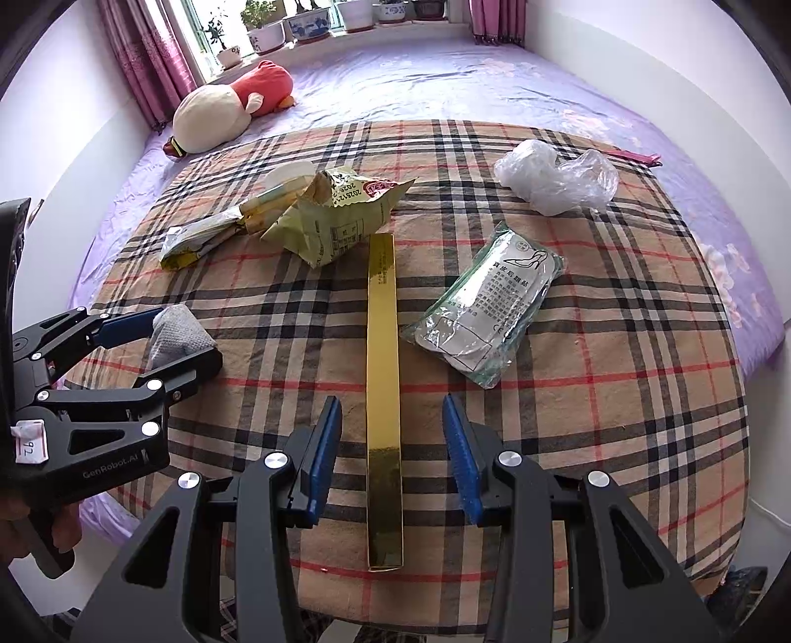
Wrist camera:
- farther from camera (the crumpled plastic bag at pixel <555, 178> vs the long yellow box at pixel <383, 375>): crumpled plastic bag
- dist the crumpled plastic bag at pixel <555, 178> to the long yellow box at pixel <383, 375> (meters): 0.15
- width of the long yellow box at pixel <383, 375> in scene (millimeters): 14
